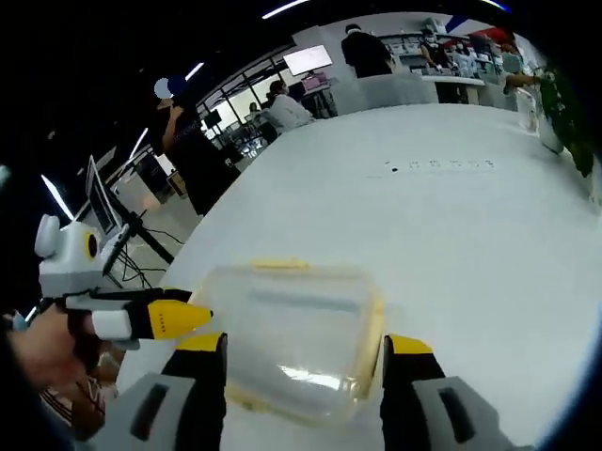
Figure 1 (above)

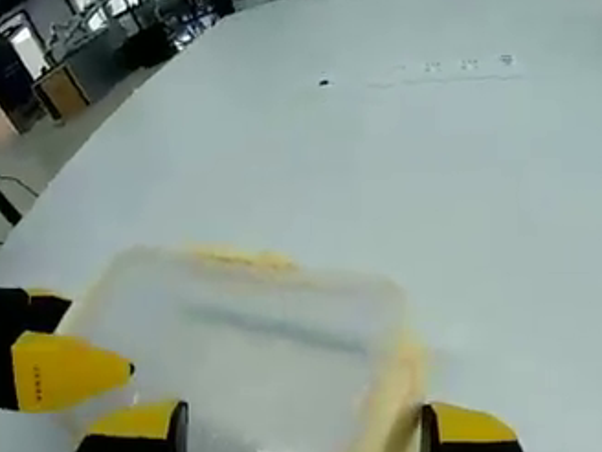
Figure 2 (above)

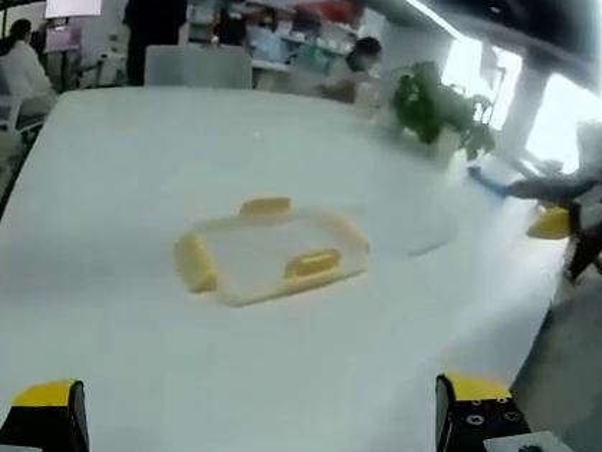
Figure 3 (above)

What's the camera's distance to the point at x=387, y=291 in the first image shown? About 7 inches.
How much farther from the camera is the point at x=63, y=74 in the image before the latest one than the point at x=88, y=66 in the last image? 46 inches.
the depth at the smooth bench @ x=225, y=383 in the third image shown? About 7 inches.
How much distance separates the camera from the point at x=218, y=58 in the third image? About 41 inches.
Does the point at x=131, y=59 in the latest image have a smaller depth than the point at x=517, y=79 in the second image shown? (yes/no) No.
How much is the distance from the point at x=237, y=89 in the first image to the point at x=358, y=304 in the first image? About 226 inches.
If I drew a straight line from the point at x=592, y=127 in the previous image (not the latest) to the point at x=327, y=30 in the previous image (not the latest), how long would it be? About 18 inches.
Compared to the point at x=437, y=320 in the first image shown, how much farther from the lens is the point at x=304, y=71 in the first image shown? About 70 inches.
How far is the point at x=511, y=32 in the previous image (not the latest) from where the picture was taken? About 15 inches.
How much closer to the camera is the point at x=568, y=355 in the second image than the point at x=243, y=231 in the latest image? 7 inches.
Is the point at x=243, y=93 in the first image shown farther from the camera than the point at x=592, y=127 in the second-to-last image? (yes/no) Yes.
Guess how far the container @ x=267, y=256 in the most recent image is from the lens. About 12 inches.
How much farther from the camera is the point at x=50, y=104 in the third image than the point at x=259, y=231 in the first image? 44 inches.
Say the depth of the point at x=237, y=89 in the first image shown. About 154 inches.
